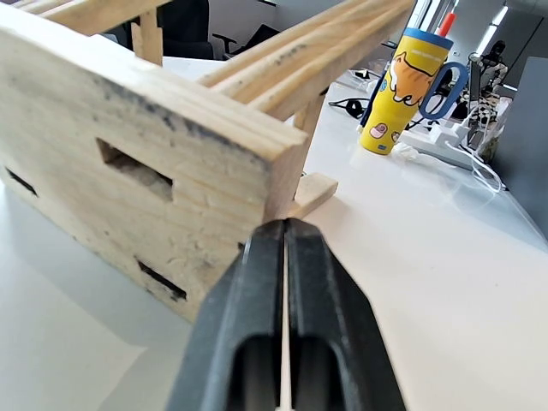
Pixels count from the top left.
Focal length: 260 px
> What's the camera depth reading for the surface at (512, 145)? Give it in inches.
Around 21.4 inches.
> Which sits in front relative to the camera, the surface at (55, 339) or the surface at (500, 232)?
The surface at (55, 339) sits closer.
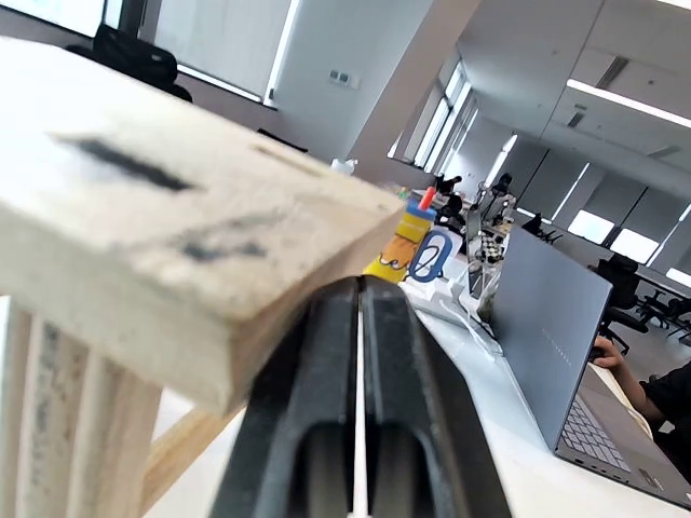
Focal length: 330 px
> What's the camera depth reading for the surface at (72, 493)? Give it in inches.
Around 3.6 inches.
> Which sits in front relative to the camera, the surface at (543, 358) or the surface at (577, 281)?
The surface at (577, 281) sits closer.
